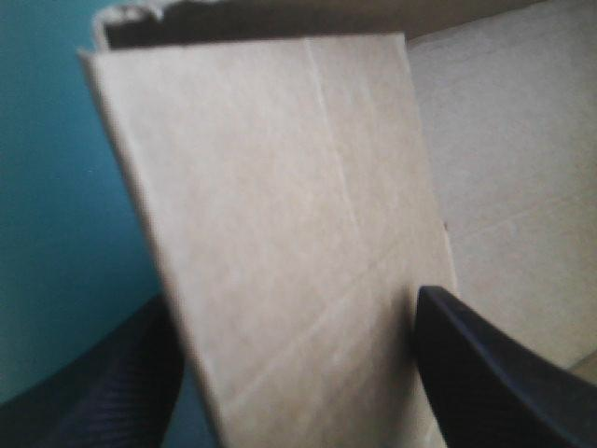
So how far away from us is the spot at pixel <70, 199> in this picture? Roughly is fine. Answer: about 26 centimetres
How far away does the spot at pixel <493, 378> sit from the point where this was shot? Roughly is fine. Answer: about 8 centimetres
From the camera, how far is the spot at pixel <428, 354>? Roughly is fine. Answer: about 11 centimetres
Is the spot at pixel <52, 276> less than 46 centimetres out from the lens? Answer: yes
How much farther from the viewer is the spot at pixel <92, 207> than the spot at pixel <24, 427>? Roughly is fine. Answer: about 20 centimetres
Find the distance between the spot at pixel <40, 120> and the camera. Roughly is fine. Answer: about 26 centimetres
